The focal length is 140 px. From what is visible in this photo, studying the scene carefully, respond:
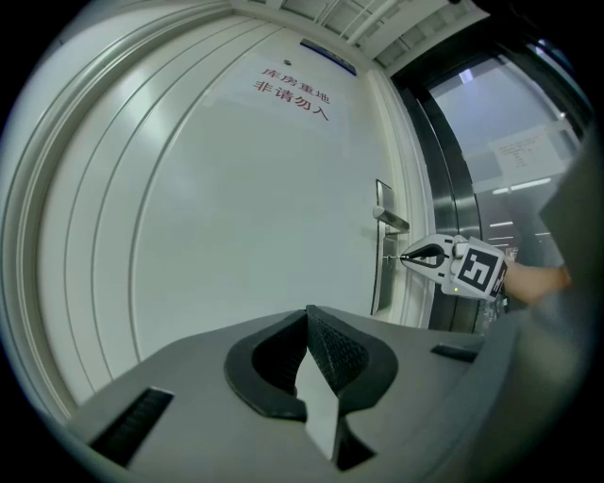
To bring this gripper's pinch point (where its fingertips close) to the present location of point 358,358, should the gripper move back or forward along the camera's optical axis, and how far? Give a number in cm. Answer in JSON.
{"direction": "back", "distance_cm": 5.4}

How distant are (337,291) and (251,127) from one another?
0.329 m

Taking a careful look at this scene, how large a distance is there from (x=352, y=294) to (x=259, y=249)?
198 millimetres

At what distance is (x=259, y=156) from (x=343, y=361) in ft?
0.864

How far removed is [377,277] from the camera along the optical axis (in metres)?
0.297

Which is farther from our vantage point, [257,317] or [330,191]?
[330,191]

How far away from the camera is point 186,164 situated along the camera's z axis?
6.01 inches

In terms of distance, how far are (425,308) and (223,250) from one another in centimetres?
52.4

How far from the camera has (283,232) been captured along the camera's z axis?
212 millimetres

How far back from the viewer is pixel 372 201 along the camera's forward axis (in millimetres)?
315

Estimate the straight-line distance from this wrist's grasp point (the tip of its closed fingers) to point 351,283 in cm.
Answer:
17.9

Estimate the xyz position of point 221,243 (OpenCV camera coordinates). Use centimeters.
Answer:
(-10.9, 0.5, 17.2)

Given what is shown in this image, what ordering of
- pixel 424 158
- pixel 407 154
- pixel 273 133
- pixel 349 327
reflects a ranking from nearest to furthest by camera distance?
pixel 349 327
pixel 273 133
pixel 407 154
pixel 424 158

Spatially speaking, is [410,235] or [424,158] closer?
[410,235]

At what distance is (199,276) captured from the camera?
6.12 inches

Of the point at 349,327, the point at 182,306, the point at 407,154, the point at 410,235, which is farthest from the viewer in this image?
the point at 407,154

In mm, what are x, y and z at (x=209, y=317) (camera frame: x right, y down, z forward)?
(-127, 103, 155)

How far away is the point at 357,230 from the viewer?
0.282 m

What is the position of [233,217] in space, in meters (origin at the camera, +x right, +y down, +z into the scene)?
(-0.097, -0.031, 0.181)

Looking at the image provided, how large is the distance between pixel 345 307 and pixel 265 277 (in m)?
0.167

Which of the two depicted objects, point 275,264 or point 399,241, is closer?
point 275,264

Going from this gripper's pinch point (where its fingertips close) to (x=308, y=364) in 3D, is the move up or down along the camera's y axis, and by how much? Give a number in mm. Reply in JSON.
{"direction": "down", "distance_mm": 172}

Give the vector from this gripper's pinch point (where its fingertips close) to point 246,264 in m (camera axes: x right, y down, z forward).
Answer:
(-0.087, -0.020, 0.075)

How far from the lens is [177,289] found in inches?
5.54

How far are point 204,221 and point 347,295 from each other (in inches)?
10.64

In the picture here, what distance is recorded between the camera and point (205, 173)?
0.165 m

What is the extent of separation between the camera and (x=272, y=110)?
0.217 m
